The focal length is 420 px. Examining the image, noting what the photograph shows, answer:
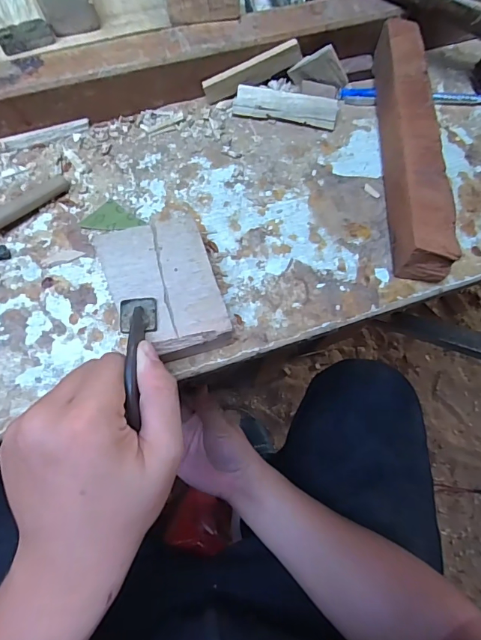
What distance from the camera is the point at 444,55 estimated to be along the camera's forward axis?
0.41 meters

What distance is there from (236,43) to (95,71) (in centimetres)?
11.4

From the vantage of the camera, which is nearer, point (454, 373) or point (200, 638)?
point (200, 638)

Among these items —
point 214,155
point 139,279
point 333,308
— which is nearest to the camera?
point 139,279

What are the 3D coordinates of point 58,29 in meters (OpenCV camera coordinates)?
(-0.146, -0.232, 0.333)

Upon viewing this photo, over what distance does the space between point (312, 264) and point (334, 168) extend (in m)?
0.09

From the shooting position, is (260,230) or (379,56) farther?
(379,56)

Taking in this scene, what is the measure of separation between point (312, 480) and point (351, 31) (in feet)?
1.58

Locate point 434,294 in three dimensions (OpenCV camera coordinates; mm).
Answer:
(147, -19, 320)

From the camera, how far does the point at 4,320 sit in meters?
0.29

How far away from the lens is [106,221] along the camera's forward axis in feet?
1.06

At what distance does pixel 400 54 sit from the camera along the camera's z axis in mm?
343

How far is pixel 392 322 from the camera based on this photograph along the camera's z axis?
0.70 m

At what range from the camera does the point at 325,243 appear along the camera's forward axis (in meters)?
0.33

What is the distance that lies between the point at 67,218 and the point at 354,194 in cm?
23.1

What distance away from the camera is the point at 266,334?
30.2 cm

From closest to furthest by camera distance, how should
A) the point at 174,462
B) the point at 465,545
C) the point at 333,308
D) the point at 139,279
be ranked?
1. the point at 174,462
2. the point at 139,279
3. the point at 333,308
4. the point at 465,545

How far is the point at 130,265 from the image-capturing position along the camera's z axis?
277 mm

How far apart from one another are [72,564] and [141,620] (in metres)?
0.23

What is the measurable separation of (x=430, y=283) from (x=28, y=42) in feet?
1.20

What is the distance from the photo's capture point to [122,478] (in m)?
0.20

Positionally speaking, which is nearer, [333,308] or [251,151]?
[333,308]

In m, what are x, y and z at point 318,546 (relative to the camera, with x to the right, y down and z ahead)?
(0.074, 0.218, 0.406)
